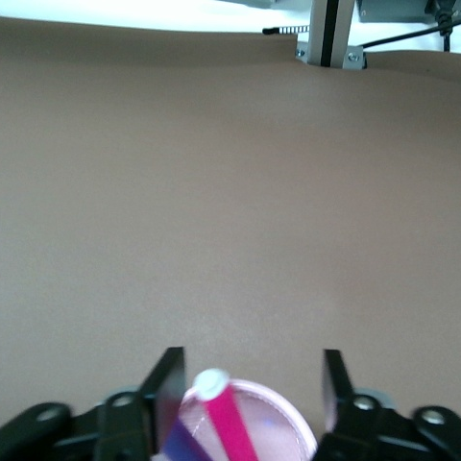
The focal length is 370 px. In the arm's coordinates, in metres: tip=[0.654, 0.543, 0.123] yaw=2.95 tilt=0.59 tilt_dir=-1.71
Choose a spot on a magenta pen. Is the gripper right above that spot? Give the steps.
Magenta pen: pixel (230, 423)
Spot straight below the gripper: (271, 389)
Error right in the picture ~ -0.014 m
Error up in the picture ~ -0.022 m
Picture right, in the arm's axes = (cos(yaw), sin(yaw)) = (cos(2.95), sin(2.95)) = (-0.982, 0.190)
Picture up, in the arm's axes = (-sin(yaw), cos(yaw)) = (-0.190, -0.982)
Move = error right * picture right + error up * picture up = -0.014 * (-0.982, 0.190) + (-0.022) * (-0.190, -0.982) = (0.018, 0.019) m
Target = tip + move = (0.654, 0.543) + (0.018, 0.019) = (0.672, 0.562) m
Distance to move = sqrt(0.018**2 + 0.019**2) = 0.026 m
Lined up (within 0.02 m)? 0.026 >= 0.02, so no
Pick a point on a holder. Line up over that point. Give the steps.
Holder: pixel (283, 418)
Spot straight below the gripper: (271, 389)
Error right in the picture ~ 0.011 m
Error up in the picture ~ -0.020 m
Picture right, in the arm's axes = (cos(yaw), sin(yaw)) = (cos(2.95), sin(2.95)) = (-0.982, 0.190)
Picture up, in the arm's axes = (-sin(yaw), cos(yaw)) = (-0.190, -0.982)
Move = error right * picture right + error up * picture up = 0.011 * (-0.982, 0.190) + (-0.020) * (-0.190, -0.982) = (-0.007, 0.022) m
Target = tip + move = (0.654, 0.543) + (-0.007, 0.022) = (0.647, 0.565) m
Distance to move = sqrt((-0.007)**2 + 0.022**2) = 0.023 m
Already lined up (within 0.02 m)? 0.023 >= 0.02, so no
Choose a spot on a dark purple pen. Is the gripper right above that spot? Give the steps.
Dark purple pen: pixel (184, 444)
Spot straight below the gripper: (271, 389)
Error right in the picture ~ -0.040 m
Error up in the picture ~ -0.031 m
Picture right, in the arm's axes = (cos(yaw), sin(yaw)) = (cos(2.95), sin(2.95)) = (-0.982, 0.190)
Picture up, in the arm's axes = (-sin(yaw), cos(yaw)) = (-0.190, -0.982)
Move = error right * picture right + error up * picture up = -0.040 * (-0.982, 0.190) + (-0.031) * (-0.190, -0.982) = (0.045, 0.023) m
Target = tip + move = (0.654, 0.543) + (0.045, 0.023) = (0.699, 0.566) m
Distance to move = sqrt(0.045**2 + 0.023**2) = 0.051 m
Lined up (within 0.02 m)? 0.051 >= 0.02, so no
